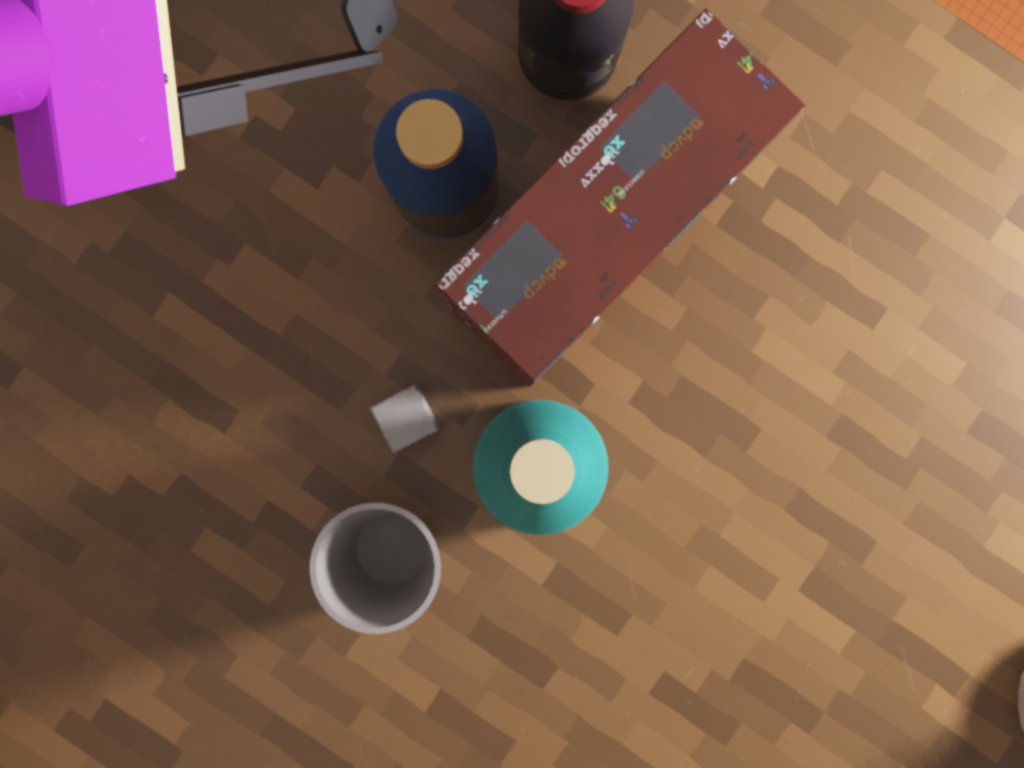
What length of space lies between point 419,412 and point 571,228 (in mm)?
220

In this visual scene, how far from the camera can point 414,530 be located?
871mm

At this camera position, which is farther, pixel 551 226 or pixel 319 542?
pixel 319 542

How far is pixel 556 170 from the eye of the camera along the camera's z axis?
2.159ft

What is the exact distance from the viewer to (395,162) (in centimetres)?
73.5

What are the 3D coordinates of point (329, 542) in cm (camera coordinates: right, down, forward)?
(-9.4, 8.1, 78.8)

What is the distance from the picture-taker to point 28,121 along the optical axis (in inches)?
22.11

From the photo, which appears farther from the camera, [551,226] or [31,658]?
[31,658]

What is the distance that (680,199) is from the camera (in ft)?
2.16

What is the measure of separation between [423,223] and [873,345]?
0.880 ft

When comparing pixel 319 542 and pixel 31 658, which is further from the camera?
pixel 31 658

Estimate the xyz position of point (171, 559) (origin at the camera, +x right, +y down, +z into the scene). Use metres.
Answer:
(-0.194, 0.100, 0.875)

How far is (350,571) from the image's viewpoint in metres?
0.84

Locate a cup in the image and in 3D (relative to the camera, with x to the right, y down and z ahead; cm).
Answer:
(375, 568), at (-7.7, 10.5, 87.1)

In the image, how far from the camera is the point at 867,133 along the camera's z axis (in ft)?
2.88

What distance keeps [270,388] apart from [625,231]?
0.967 ft

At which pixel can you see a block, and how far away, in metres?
(404,418), 0.847 metres

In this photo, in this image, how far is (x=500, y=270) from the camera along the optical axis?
2.158 ft

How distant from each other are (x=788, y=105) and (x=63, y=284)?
0.44 m
